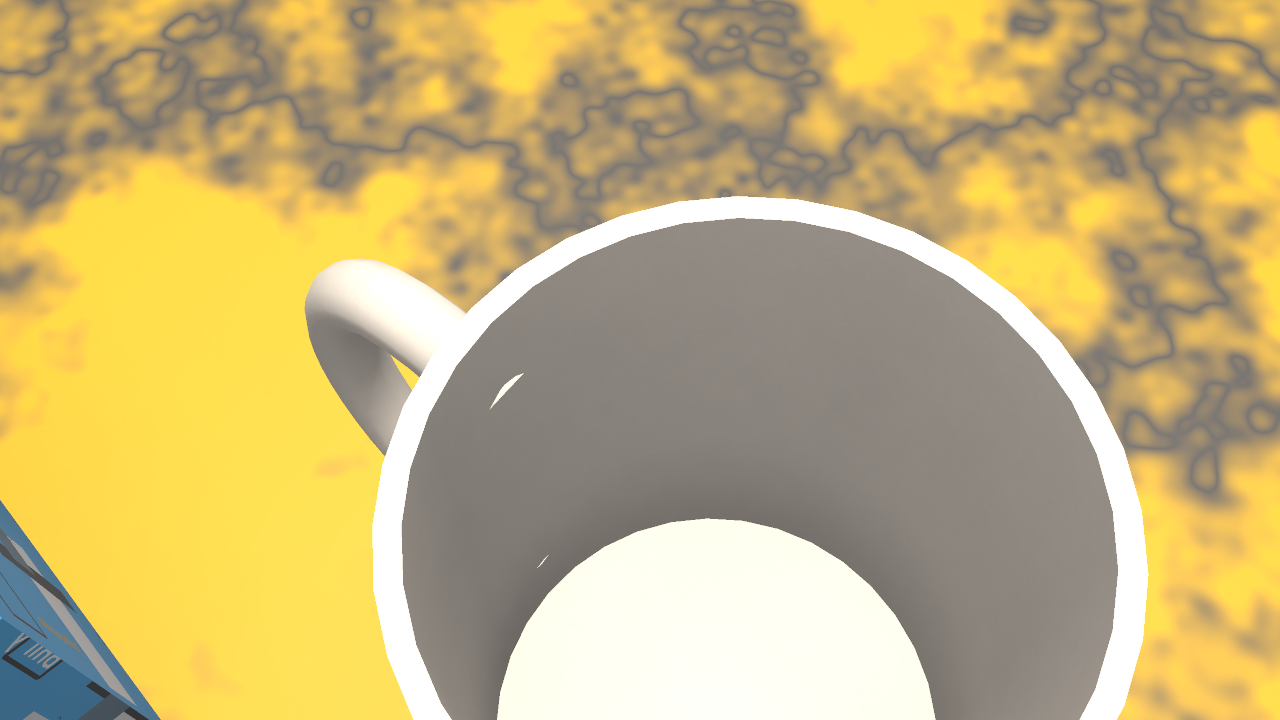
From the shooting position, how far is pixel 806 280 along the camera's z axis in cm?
17.0

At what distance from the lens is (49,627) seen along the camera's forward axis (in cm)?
20.0

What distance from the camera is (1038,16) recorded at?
0.304 meters

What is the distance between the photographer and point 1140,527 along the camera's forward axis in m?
0.142

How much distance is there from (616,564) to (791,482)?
0.122 ft

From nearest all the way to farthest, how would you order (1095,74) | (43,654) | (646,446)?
(43,654) → (646,446) → (1095,74)

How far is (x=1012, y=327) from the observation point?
0.153 metres

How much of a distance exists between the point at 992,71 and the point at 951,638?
5.41 inches

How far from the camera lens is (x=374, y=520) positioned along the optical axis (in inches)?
5.62

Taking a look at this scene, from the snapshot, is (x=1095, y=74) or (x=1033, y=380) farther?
(x=1095, y=74)

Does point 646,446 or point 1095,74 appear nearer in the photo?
point 646,446

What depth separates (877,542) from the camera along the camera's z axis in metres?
0.226

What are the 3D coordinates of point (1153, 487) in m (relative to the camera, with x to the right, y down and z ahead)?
(0.094, 0.023, 0.254)

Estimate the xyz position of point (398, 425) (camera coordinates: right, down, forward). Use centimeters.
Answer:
(-2.6, 0.7, 14.8)

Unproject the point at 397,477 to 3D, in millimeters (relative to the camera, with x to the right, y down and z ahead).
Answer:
(-25, 12, 145)

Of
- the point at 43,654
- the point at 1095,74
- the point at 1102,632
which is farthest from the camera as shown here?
the point at 1095,74

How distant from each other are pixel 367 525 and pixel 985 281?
0.136m

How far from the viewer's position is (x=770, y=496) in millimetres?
234

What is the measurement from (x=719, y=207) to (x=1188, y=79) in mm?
179

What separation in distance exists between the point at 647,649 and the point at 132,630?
0.298ft

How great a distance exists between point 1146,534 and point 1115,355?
0.036 meters

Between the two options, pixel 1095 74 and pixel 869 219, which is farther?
pixel 1095 74

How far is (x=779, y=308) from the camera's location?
0.178m
